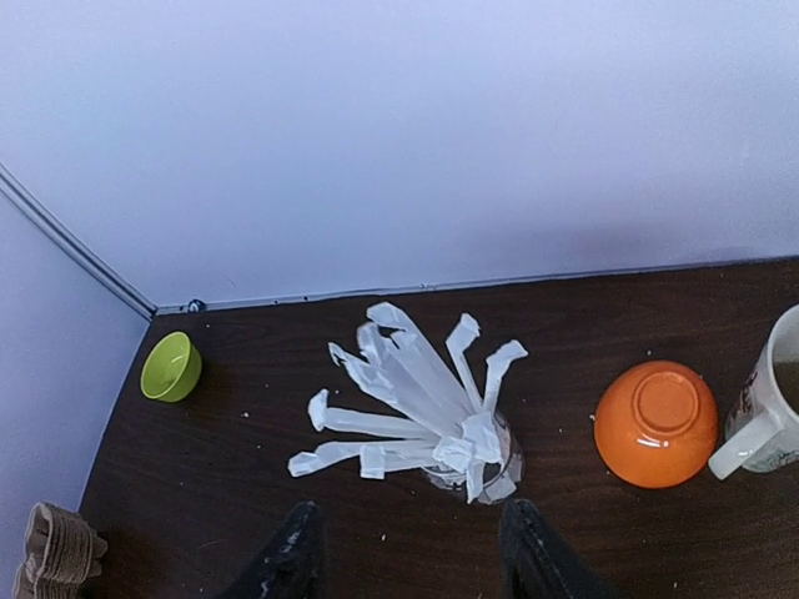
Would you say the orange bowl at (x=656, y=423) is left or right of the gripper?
Right
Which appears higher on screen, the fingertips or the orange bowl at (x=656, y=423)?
The orange bowl at (x=656, y=423)
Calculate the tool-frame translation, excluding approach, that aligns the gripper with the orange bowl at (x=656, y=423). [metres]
Right: 0.192 m, then down: 0.114 m
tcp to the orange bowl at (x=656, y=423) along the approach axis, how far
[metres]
0.155 m
